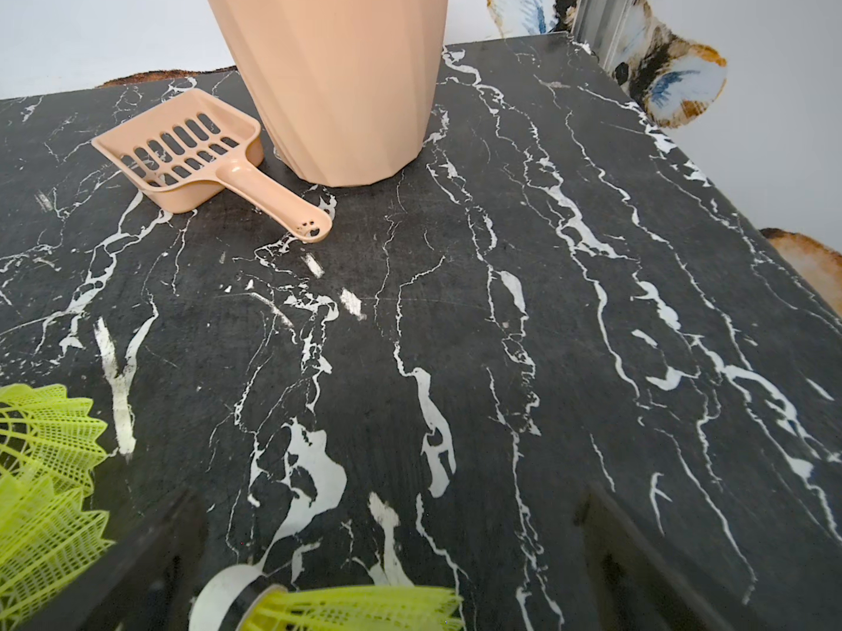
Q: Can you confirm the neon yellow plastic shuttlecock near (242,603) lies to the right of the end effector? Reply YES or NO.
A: NO
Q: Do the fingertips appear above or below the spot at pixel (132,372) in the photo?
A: below
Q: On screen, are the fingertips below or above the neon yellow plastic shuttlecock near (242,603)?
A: above
